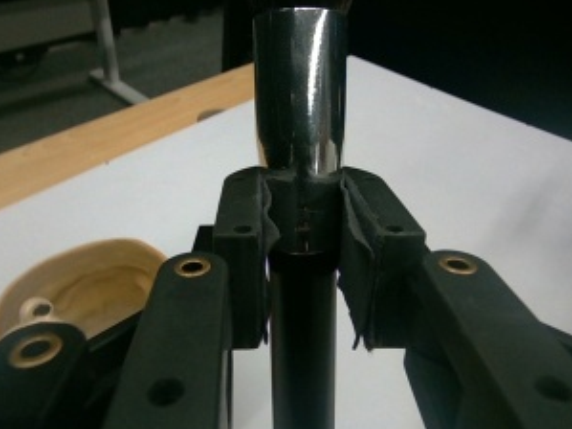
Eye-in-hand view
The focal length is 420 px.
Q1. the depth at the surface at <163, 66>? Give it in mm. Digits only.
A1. 2033

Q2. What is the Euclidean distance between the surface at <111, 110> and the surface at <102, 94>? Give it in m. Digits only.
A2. 0.140

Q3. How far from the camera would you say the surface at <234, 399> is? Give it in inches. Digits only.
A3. 8.8

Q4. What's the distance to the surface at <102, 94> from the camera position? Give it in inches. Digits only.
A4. 68.6

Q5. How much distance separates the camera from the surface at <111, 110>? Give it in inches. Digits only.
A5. 65.4

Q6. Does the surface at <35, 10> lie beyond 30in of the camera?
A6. Yep.

